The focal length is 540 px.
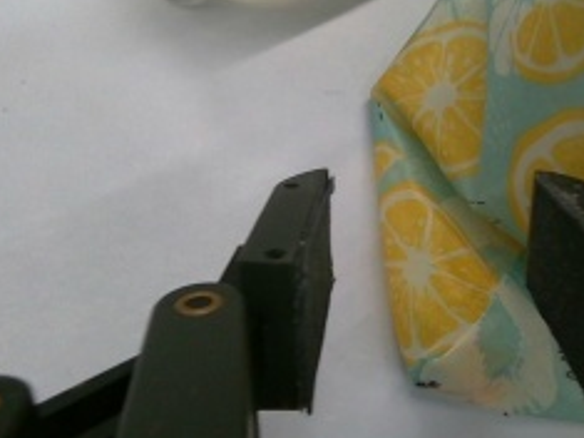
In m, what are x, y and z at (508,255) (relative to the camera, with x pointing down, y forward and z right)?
(0.010, 0.136, 0.057)

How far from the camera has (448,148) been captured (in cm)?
14.3

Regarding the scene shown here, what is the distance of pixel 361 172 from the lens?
0.535 feet

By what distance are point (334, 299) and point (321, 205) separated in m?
0.06

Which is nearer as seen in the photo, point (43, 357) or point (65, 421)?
point (65, 421)

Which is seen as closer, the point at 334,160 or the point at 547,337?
the point at 547,337

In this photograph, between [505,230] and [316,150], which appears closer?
[505,230]

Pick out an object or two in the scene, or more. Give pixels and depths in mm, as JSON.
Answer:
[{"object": "bag", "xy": [448, 282], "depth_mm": 132}]

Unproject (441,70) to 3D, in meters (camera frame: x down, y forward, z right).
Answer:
(-0.042, 0.149, 0.043)

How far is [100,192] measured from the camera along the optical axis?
0.15 meters

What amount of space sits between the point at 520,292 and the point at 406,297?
0.098 feet

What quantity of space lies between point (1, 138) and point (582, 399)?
16.6 centimetres

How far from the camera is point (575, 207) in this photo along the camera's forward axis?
79 millimetres

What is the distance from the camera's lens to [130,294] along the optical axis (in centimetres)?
14.1

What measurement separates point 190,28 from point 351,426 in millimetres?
126

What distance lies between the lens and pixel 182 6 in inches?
6.91

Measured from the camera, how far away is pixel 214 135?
0.16 metres

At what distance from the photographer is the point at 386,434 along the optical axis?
0.448ft
